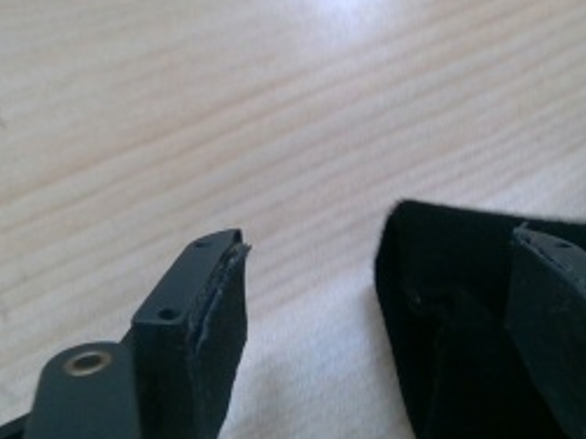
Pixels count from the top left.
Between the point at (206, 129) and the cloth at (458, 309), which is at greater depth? The point at (206, 129).
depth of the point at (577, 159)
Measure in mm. Roughly 166 mm.
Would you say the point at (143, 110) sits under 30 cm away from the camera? Yep.
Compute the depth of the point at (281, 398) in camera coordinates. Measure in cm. Roughly 13.0 cm.
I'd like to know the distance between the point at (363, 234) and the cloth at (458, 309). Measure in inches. Roughly 2.3 in.
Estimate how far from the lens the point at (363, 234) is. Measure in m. Roughly 0.154 m.
